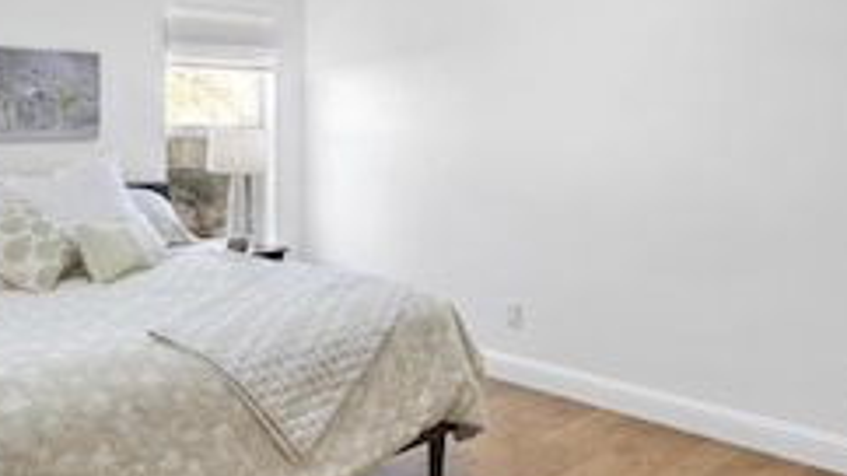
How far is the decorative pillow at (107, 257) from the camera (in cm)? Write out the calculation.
Edge pixels: (75, 253), (152, 253)
Actual span ≈ 31.0 cm
Span in pixels = 152 - 75 = 77 px
Focal length ≈ 830 px
Distance from the camera = focal length * actual span / span in pixels = 830 * 31.0 / 77 = 334.2 cm
